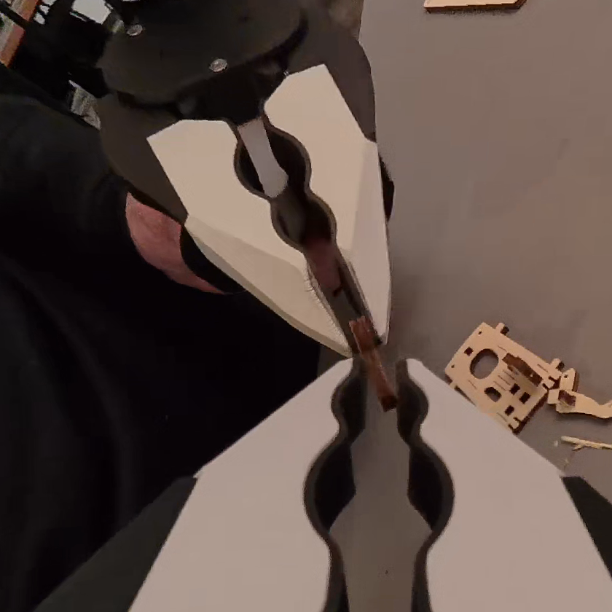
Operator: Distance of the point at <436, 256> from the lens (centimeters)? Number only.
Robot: 29.0
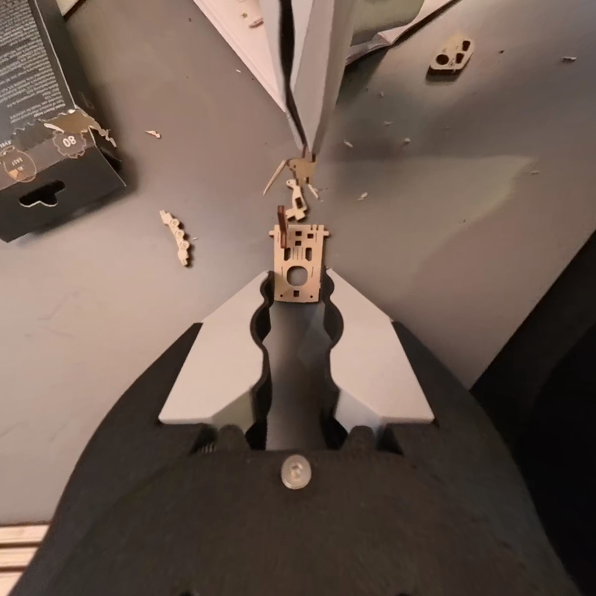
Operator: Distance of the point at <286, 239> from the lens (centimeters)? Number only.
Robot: 15.0
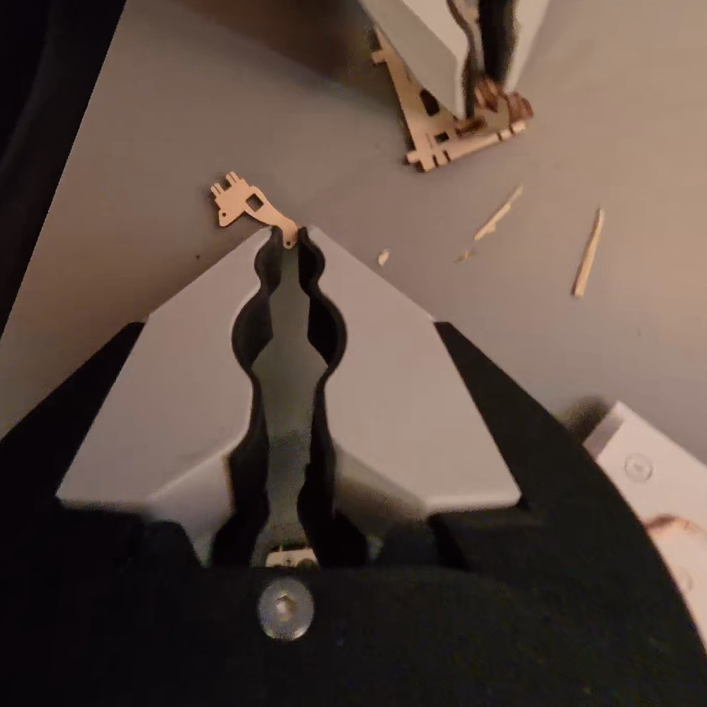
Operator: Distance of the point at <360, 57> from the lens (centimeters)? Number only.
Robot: 14.0
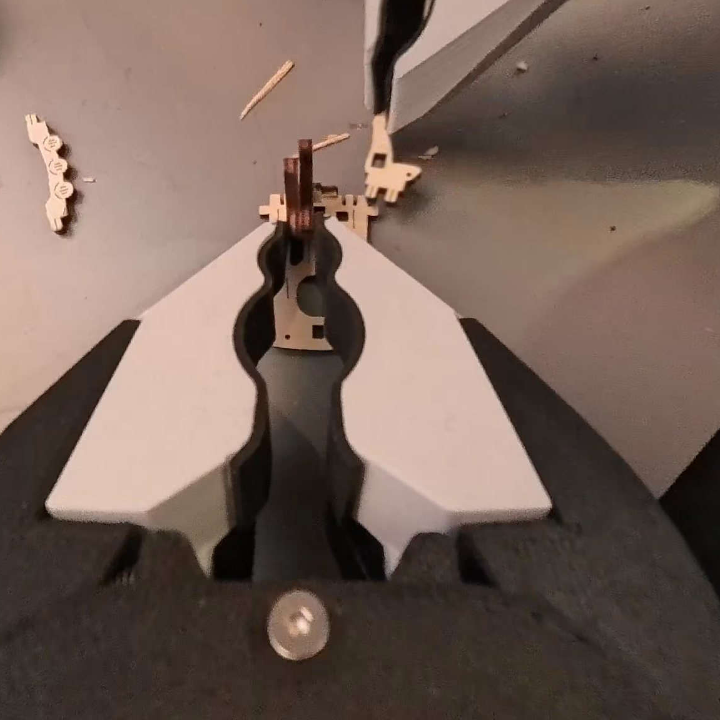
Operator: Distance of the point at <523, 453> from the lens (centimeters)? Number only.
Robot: 7.6
